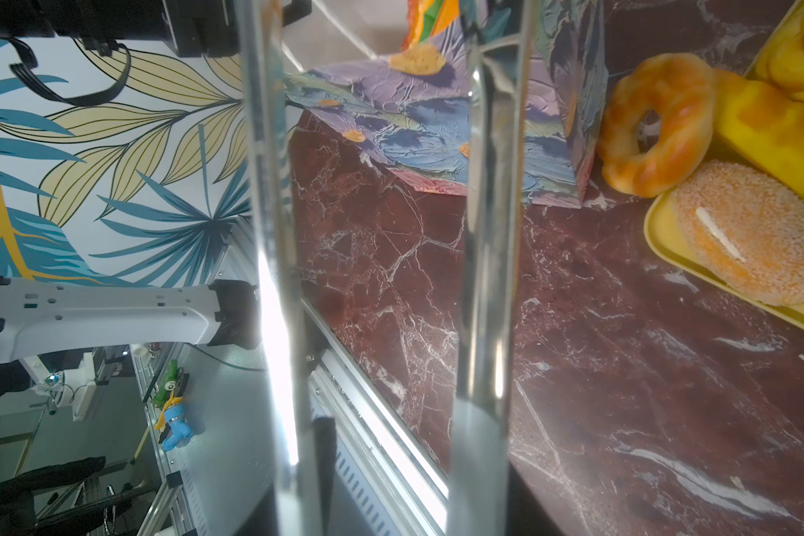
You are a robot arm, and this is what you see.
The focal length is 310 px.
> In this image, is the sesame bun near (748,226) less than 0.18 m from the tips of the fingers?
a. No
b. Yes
a
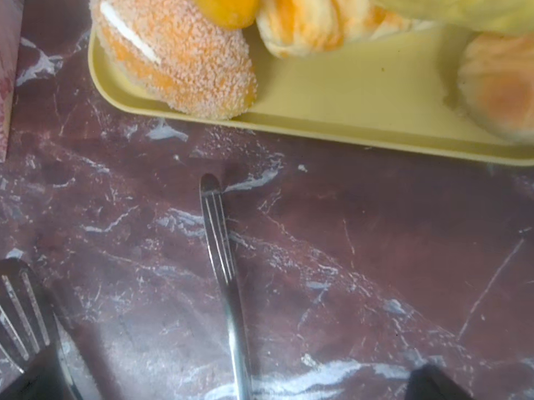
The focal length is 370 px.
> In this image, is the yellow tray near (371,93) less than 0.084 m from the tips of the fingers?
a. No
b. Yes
a
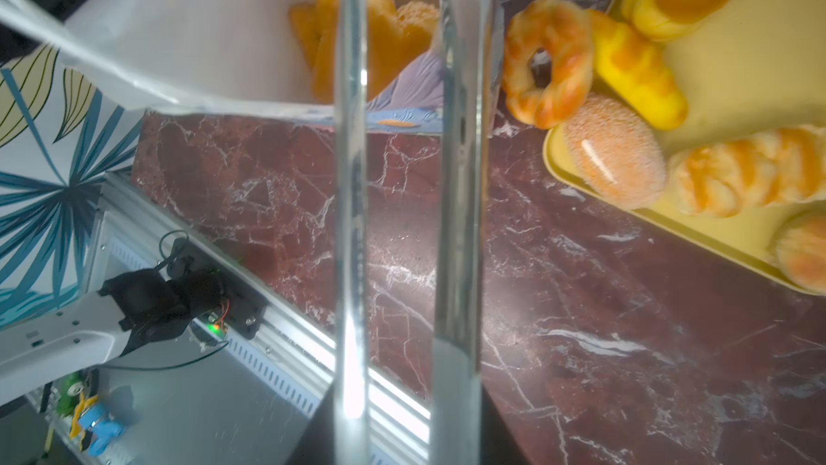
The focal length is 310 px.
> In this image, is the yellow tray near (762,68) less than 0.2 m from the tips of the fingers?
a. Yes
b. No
b
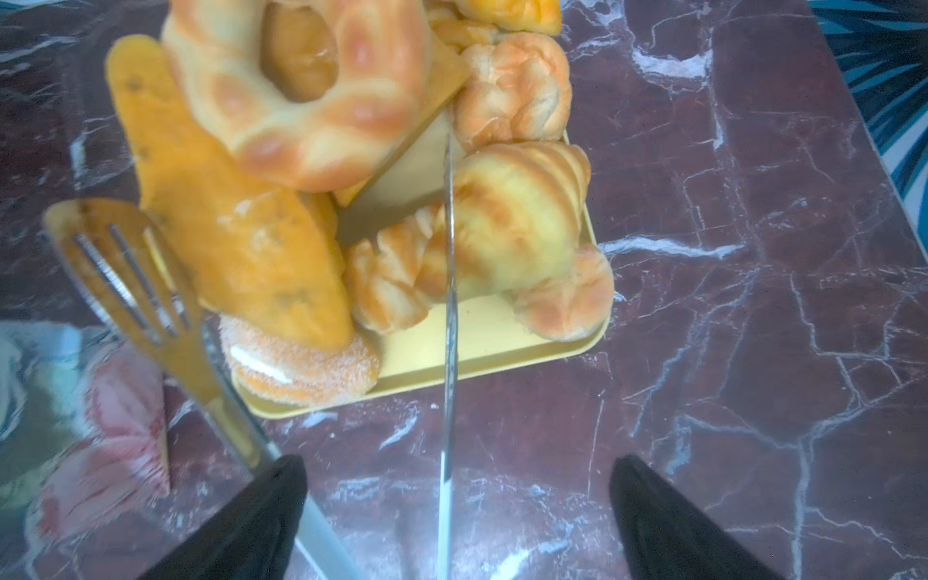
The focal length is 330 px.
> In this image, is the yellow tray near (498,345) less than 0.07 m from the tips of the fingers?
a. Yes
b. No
b
